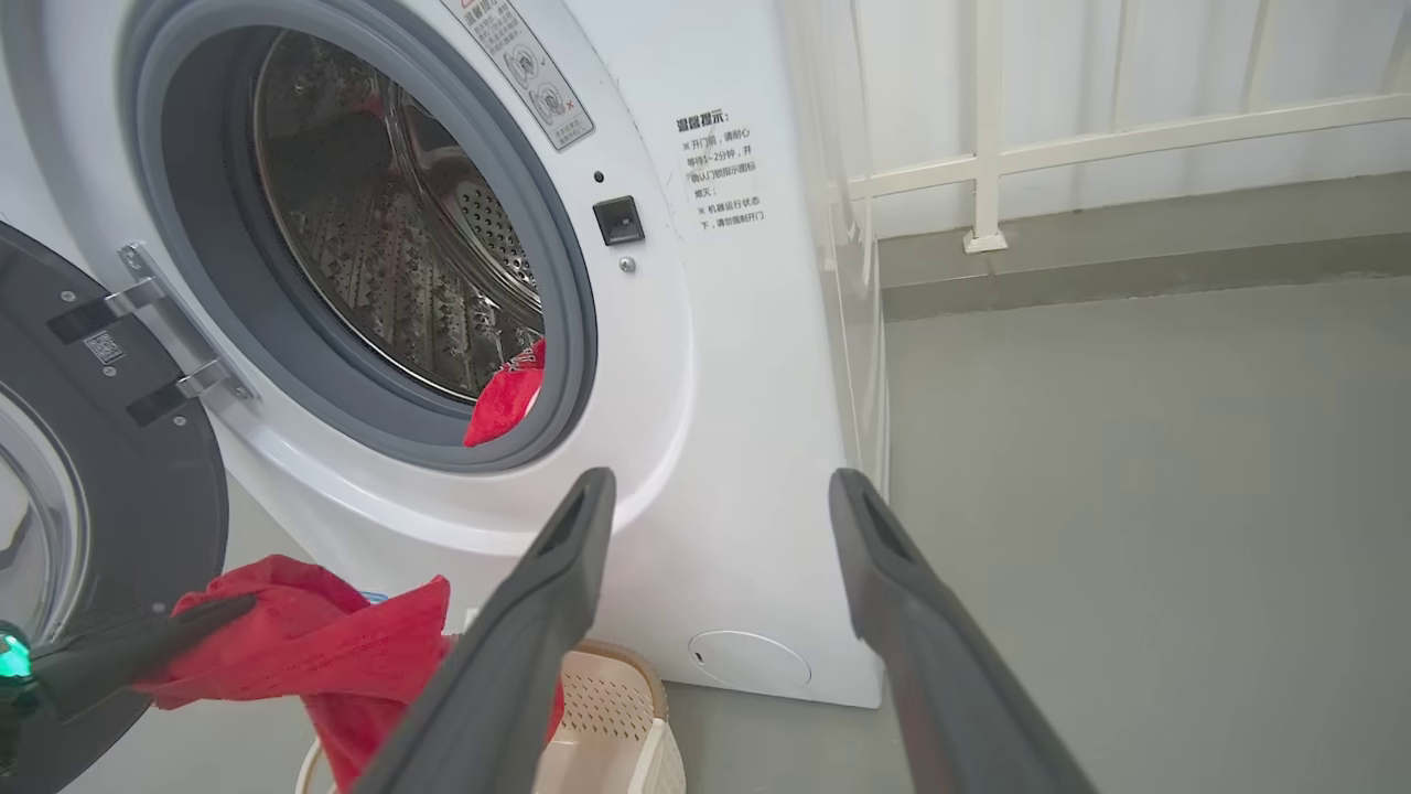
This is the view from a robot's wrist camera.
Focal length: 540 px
far object the white railing located at 904,178 vs the printed notice located at 718,150: the white railing
the printed notice located at 718,150_width: 2.8 centimeters
farther from lens, the warning sticker located at 507,40 or the washing machine located at 345,194: the washing machine
real length of the printed notice located at 718,150: 4.5 centimeters
